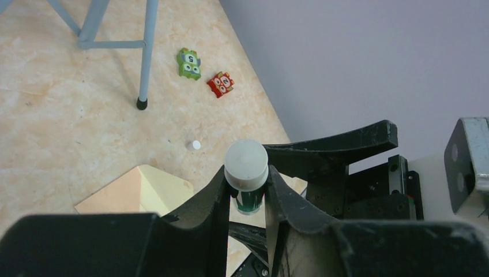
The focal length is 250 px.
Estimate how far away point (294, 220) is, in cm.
7.6
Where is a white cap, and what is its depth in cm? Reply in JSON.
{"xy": [247, 156], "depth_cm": 10.6}
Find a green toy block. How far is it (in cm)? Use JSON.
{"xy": [189, 62], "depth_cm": 58.0}
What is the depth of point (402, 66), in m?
0.595
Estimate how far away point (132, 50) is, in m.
0.509
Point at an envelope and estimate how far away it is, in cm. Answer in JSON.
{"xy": [146, 190], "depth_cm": 44.6}
